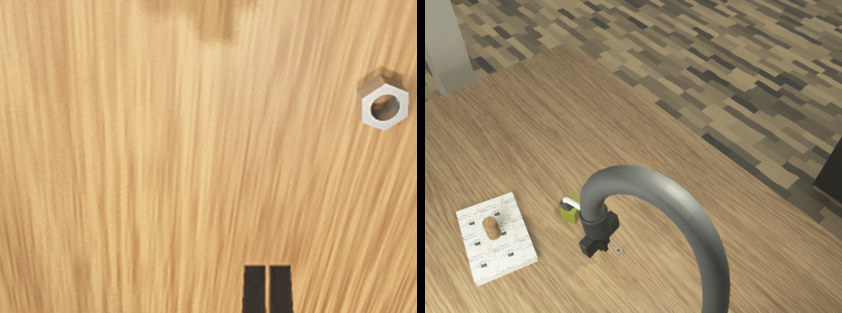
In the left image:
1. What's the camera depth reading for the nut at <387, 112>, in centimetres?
21.6 cm
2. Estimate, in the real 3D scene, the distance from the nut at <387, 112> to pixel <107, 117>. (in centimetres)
12.0 cm
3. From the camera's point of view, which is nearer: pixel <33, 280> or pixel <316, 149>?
pixel <316, 149>
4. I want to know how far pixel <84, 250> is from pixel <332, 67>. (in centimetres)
15.1 cm
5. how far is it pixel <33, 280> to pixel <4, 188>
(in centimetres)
5.9 cm
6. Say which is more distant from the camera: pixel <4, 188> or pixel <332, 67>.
pixel <4, 188>
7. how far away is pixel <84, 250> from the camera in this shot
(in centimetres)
26.7 cm
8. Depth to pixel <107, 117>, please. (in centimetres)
22.5 cm
